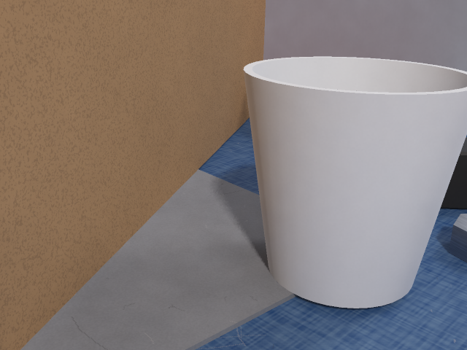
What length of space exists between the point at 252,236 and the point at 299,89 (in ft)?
0.323

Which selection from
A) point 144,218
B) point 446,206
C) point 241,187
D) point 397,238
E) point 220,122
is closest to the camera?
point 397,238

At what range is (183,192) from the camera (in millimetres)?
287

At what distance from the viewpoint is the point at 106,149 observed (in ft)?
0.670

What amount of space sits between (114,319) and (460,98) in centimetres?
13.1

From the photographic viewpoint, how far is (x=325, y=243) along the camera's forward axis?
17.7cm

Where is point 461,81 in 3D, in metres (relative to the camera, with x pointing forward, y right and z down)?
(0.190, 0.082, -0.034)

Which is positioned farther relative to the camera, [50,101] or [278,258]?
[278,258]

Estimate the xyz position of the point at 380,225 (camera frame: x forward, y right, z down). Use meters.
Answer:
(0.171, 0.048, 0.016)

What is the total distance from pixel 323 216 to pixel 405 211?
26 mm

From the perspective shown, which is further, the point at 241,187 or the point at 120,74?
the point at 241,187

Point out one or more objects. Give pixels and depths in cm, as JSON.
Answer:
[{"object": "cup", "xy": [352, 170], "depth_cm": 16.1}]

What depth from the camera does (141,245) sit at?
0.229 metres

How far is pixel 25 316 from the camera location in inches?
6.42

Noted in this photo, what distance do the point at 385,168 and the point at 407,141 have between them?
0.035 ft

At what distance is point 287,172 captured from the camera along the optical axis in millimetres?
173

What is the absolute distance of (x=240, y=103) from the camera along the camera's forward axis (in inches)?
16.32

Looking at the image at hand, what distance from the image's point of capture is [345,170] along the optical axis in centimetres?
16.2
